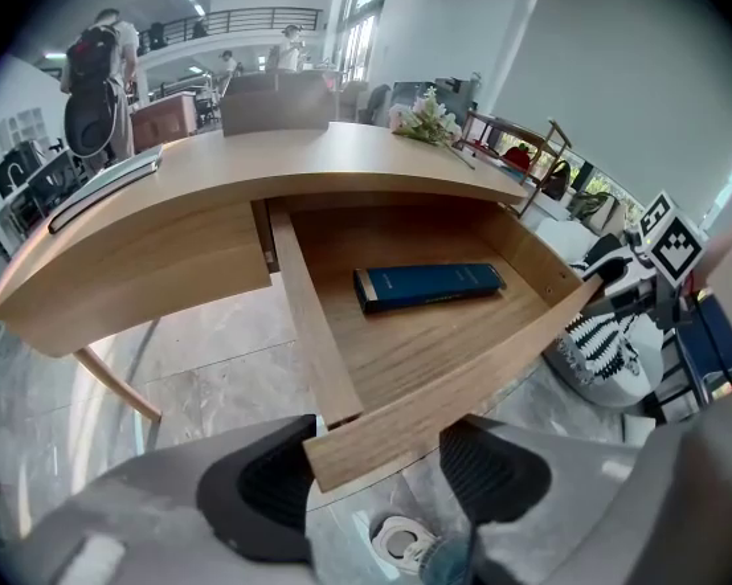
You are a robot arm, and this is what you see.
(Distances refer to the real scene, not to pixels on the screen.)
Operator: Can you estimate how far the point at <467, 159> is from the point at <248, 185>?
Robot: 43.2 centimeters
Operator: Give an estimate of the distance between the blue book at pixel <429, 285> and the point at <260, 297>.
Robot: 56.3 centimeters
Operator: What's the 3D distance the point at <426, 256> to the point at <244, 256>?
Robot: 20.7 centimeters
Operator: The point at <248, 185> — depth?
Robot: 11.6 centimeters
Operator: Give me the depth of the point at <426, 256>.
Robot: 24.3 centimeters
